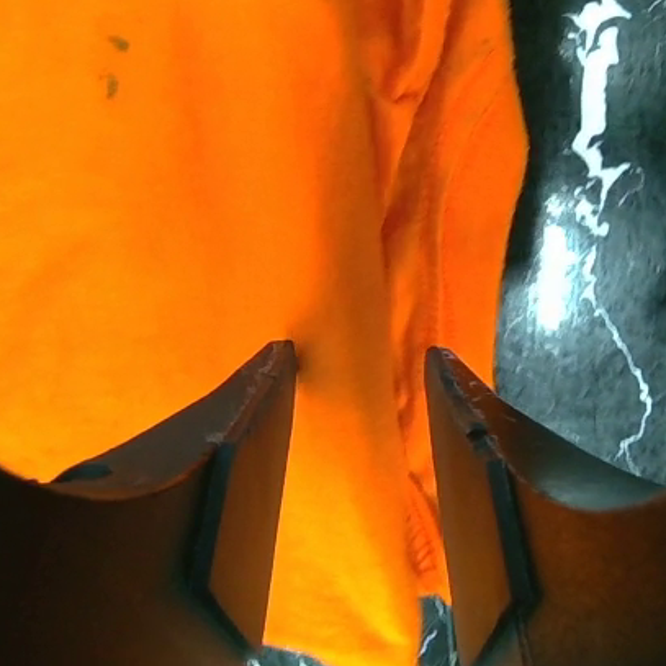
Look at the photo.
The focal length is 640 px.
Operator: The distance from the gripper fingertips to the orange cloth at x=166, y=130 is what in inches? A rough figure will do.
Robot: About 3 inches.
